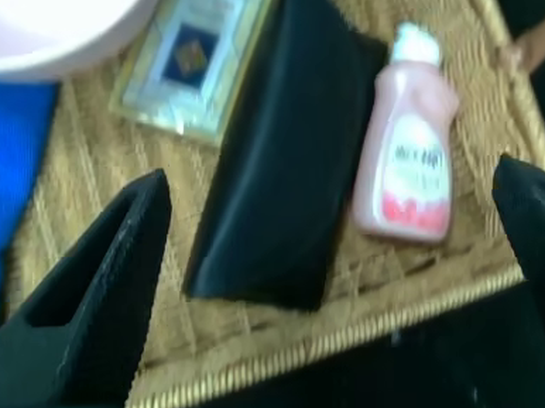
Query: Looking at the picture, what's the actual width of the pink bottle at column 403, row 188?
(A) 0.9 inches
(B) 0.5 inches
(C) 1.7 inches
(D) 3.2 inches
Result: C
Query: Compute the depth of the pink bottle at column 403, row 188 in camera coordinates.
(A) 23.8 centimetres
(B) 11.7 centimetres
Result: A
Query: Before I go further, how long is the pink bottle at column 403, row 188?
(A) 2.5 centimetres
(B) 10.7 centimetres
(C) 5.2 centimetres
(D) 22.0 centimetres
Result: B
